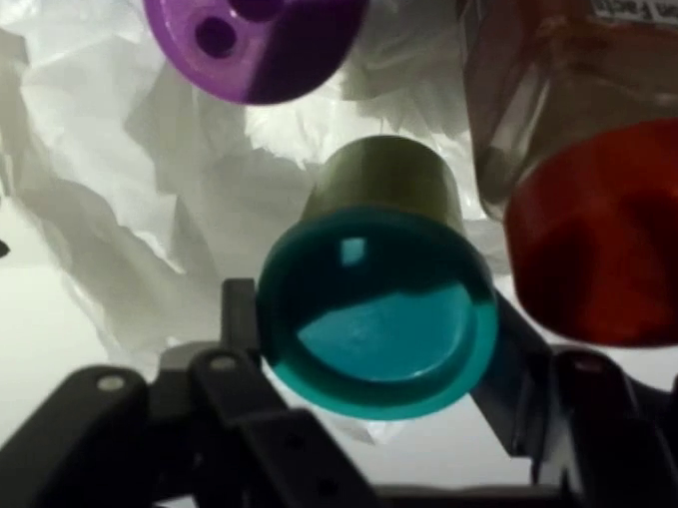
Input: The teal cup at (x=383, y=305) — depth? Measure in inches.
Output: About 6.1 inches.
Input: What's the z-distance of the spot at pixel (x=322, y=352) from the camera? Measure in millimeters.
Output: 161 millimeters, roughly.
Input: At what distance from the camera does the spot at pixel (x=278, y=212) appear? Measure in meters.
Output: The camera is 0.236 meters from the spot at pixel (x=278, y=212).
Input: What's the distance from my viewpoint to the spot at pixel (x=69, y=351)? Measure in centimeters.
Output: It's 39.1 centimeters away.
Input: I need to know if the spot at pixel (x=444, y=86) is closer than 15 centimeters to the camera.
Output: no
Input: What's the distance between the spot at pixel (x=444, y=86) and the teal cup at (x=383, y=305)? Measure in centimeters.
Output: Looks like 9.1 centimeters.
